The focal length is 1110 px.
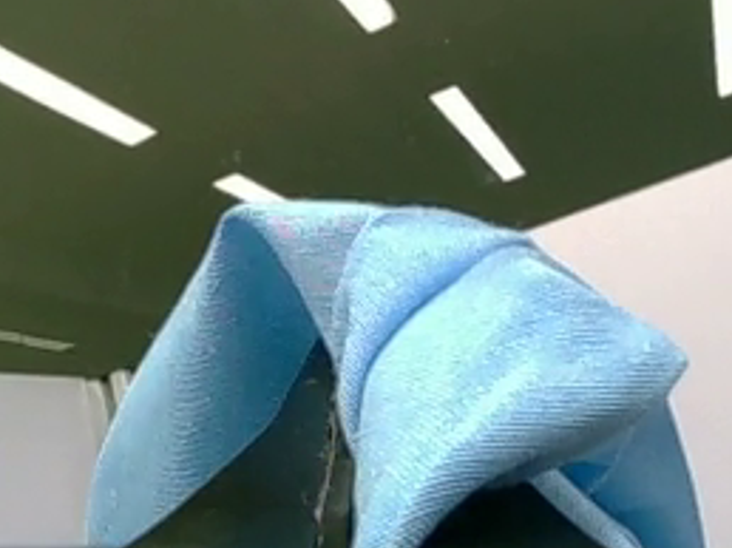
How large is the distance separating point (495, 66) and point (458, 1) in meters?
0.057

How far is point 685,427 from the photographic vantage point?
25.19 inches

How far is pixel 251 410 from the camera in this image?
12.5 centimetres

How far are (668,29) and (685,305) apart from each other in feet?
0.633

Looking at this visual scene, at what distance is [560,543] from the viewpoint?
0.252 ft

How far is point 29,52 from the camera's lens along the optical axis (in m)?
0.906

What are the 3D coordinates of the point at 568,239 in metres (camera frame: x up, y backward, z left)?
(0.021, -0.686, -0.127)

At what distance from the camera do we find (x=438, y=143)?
0.777m

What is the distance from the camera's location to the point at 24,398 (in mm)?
678

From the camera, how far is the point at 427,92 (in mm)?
781

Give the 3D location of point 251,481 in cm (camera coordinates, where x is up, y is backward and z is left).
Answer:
(-1.8, -9.5, 1.0)

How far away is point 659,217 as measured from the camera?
2.188 ft

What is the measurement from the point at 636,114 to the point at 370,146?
0.190 meters

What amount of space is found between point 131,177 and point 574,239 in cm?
36.7

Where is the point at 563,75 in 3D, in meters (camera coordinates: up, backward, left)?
(0.135, -0.746, -0.135)

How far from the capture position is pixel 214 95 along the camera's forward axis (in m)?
0.846

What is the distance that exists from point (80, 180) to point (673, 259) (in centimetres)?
47.5
